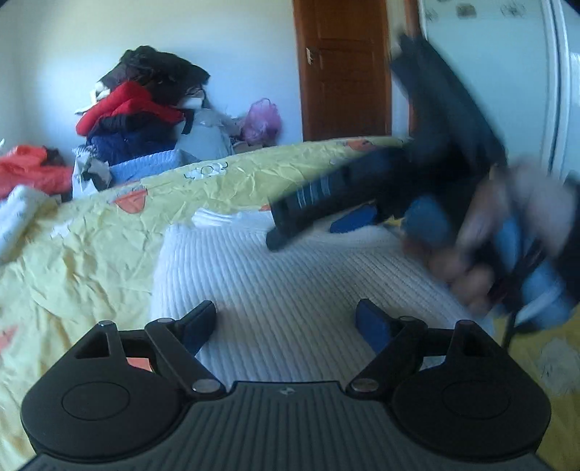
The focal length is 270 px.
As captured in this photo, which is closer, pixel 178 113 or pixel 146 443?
pixel 146 443

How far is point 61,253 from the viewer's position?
12.18 inches

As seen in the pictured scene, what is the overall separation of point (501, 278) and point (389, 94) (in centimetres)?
266.6

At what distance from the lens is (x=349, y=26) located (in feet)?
5.867

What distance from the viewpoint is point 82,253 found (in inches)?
12.38

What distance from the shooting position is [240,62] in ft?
6.070

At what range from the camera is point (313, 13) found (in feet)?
5.525

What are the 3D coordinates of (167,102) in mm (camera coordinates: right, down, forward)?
(-770, -910, 1486)

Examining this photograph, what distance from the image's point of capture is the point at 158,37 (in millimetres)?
1566

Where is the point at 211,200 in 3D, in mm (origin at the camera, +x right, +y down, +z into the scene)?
(-115, -65, 414)

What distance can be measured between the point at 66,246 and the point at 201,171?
31.4cm

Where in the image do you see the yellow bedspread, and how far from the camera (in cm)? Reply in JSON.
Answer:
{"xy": [91, 246], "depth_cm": 33.0}

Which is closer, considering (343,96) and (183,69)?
(183,69)

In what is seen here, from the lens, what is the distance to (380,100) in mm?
2207

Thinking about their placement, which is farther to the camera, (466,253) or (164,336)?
(466,253)

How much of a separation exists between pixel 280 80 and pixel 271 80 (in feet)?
0.263

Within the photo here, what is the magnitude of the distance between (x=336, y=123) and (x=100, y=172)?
6.757ft

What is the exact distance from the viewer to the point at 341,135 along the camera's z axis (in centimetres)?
231.3
